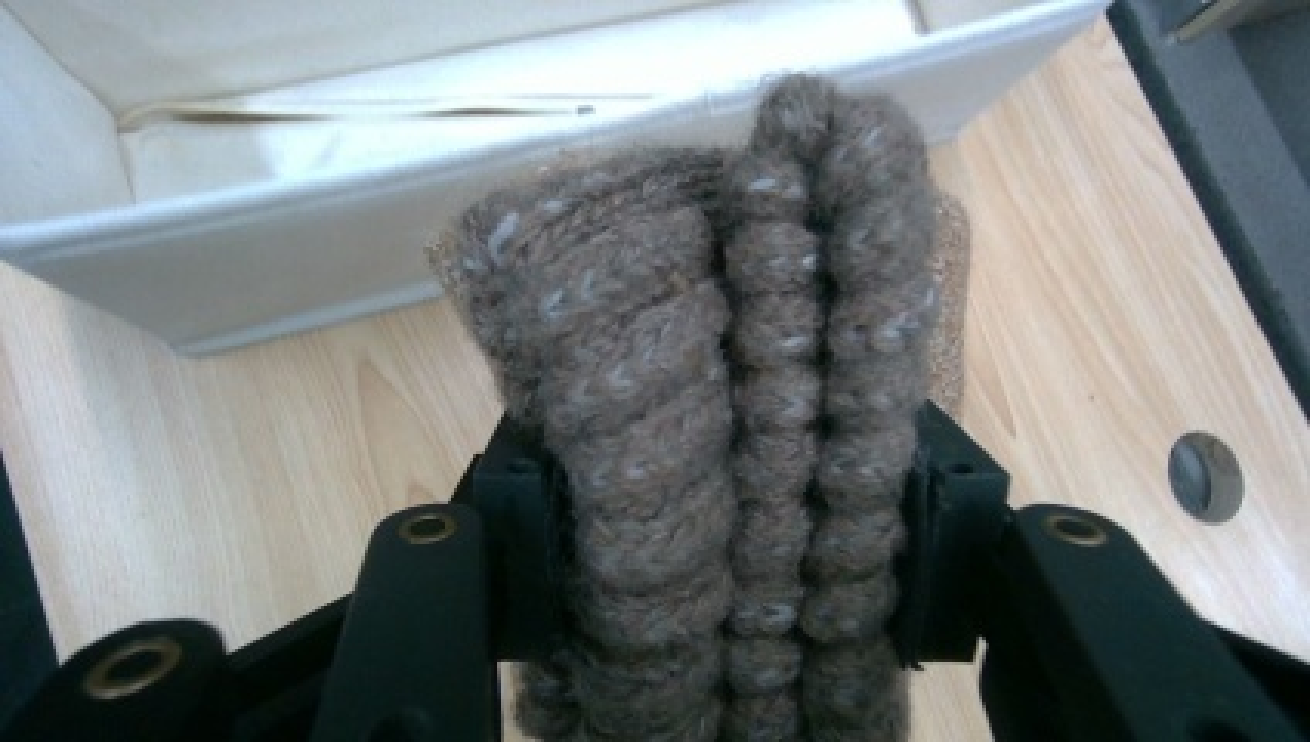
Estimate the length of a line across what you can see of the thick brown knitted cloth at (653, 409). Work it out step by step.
True size: about 4.8 cm
Opposite edges: (509, 411), (917, 407)
Size in the image = sqrt((917 - 509)^2 + (411 - 407)^2) = 408 px
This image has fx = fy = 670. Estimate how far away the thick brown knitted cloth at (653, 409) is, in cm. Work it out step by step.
Depth = focal length * true size / size in the image = 670 * 4.8 / 408 = 7.9 cm
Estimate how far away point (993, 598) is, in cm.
7.4
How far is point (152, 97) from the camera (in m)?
0.26
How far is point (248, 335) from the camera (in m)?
0.27
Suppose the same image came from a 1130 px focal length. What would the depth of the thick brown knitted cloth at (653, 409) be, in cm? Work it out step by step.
Depth = focal length * true size / size in the image = 1130 * 4.8 / 408 = 13.3 cm
